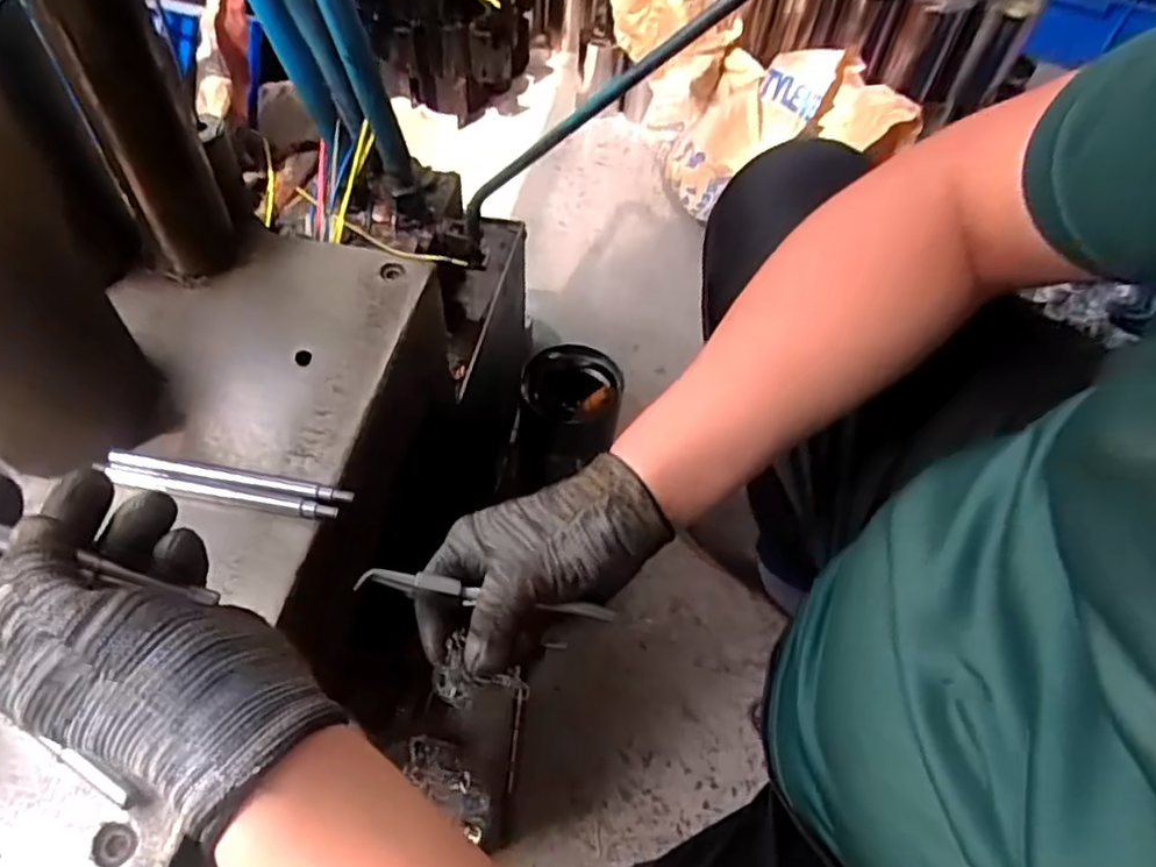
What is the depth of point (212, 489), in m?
0.46
